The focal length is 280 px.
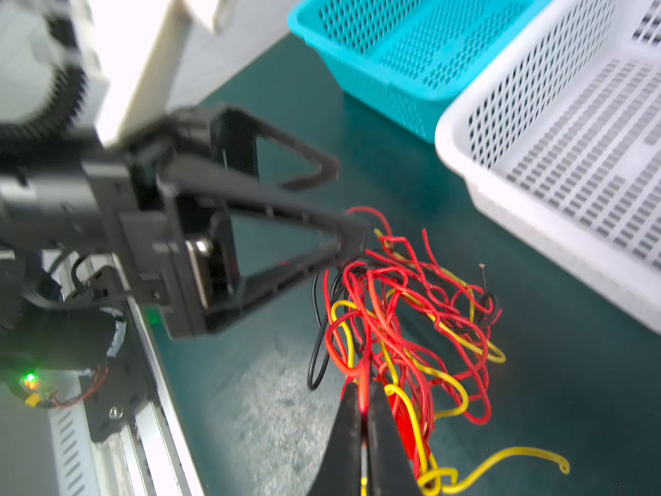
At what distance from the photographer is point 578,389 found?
0.670 ft

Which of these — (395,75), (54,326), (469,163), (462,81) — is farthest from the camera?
(54,326)

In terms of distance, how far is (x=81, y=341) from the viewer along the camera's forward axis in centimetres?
32.4

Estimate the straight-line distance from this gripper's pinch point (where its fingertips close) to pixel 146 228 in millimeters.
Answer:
99

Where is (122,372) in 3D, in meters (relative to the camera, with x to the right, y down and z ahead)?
(-0.229, 0.129, 0.346)

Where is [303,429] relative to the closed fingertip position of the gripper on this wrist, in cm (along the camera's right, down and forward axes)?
(-3.3, 10.9, 17.1)

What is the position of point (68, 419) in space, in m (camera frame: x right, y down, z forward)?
(-0.287, 0.178, 0.354)

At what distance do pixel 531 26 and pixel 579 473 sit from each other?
0.344 meters

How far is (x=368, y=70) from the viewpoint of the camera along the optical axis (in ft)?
0.884

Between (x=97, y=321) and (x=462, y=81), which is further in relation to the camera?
(x=97, y=321)

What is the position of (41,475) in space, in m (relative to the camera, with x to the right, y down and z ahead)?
(-0.298, 0.221, 0.339)

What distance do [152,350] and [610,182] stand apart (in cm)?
52.7

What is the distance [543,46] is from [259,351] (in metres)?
0.393

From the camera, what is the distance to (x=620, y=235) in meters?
0.225

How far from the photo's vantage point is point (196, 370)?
12.94 inches

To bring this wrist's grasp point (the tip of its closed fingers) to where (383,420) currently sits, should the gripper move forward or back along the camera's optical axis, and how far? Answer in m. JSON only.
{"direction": "back", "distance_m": 0.020}

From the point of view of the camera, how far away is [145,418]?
12.80 inches

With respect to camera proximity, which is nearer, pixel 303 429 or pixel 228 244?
pixel 228 244

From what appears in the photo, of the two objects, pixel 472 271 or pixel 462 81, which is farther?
pixel 472 271

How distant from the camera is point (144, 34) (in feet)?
0.358

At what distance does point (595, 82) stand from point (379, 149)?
264 millimetres

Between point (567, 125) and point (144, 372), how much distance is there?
539 millimetres

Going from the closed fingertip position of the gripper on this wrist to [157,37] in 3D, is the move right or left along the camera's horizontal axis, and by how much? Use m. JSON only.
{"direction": "left", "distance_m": 0.074}

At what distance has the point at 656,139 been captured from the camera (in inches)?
9.55

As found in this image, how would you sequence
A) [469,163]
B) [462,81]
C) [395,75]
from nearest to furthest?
[469,163] → [462,81] → [395,75]

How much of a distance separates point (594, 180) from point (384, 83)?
0.755ft

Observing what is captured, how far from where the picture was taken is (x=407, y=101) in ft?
0.929
